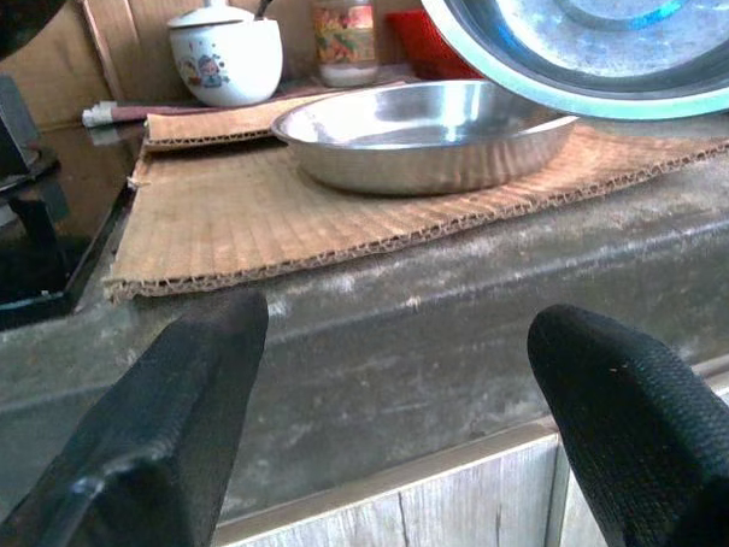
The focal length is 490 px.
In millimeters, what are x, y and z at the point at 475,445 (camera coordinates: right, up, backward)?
(46, -72, -204)

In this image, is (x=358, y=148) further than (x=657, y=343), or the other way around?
(x=358, y=148)

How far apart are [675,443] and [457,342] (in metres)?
0.113

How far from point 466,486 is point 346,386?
88 mm

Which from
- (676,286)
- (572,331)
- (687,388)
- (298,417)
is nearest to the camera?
(687,388)

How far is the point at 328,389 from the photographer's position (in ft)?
0.545

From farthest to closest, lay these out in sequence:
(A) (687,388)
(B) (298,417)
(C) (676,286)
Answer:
1. (C) (676,286)
2. (B) (298,417)
3. (A) (687,388)

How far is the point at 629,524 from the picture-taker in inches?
2.67

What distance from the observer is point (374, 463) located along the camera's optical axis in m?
0.190

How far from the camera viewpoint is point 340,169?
22.1 centimetres

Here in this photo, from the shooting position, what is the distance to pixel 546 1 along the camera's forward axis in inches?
7.64

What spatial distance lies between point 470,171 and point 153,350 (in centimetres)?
16.2

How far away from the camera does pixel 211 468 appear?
69 millimetres

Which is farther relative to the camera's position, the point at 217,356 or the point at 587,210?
the point at 587,210

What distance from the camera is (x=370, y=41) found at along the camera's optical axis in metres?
0.568

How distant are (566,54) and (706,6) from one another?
0.152 ft

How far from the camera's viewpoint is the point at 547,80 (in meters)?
0.180

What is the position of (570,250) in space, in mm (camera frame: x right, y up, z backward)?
(76, 9, -179)

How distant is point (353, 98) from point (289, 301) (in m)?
0.194

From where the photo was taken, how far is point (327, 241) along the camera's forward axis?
18.3 cm

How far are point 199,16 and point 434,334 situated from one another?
475 millimetres

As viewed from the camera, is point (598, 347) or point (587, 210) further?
point (587, 210)

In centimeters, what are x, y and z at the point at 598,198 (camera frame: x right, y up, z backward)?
(10.3, 3.3, -21.6)
